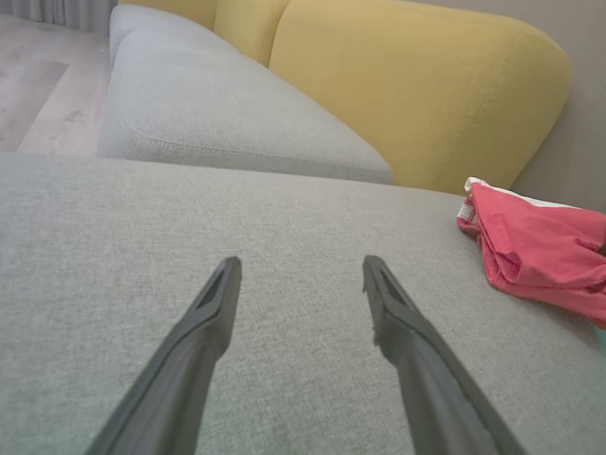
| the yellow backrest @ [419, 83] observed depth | 70.9cm. |
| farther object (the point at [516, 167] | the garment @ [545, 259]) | The point at [516, 167]. |
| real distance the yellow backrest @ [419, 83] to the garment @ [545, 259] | 57.5cm. |
